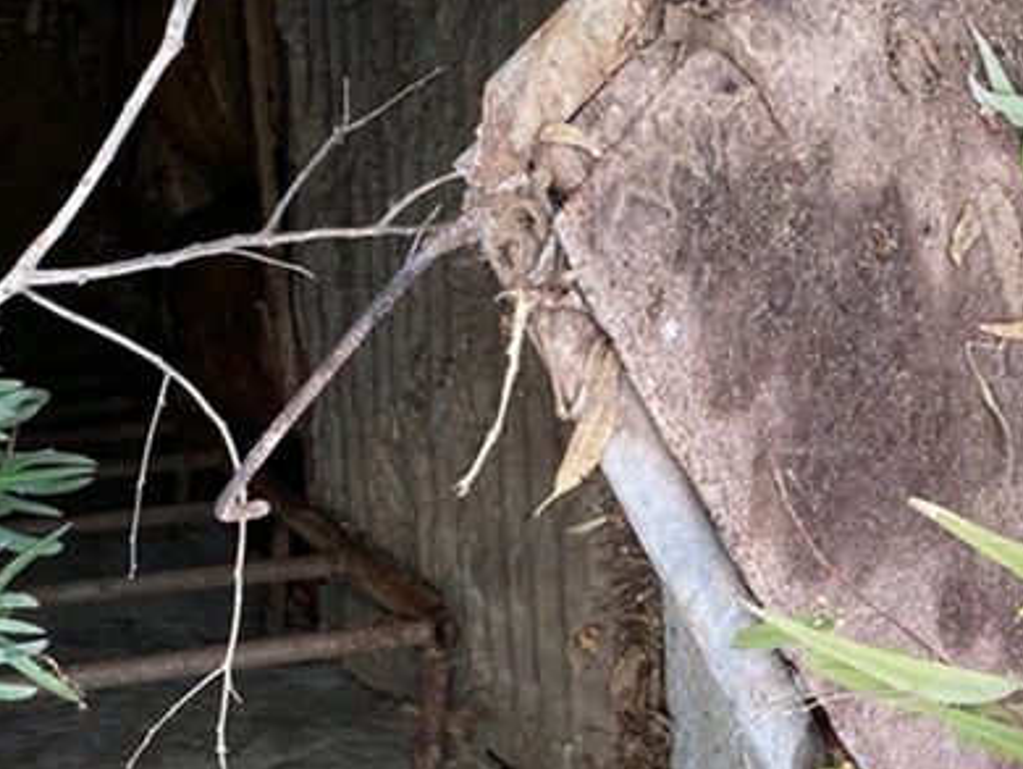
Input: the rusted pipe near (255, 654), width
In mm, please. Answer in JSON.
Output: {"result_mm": 22}
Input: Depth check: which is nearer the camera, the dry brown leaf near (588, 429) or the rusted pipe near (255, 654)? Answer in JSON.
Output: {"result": "dry brown leaf"}
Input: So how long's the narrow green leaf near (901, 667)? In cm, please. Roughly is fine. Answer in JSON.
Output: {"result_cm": 14}
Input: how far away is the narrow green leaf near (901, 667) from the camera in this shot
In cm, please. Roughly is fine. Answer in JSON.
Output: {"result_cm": 139}
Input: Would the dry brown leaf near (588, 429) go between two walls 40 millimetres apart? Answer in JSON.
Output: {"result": true}
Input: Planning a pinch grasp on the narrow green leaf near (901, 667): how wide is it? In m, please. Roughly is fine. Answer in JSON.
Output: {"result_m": 0.02}
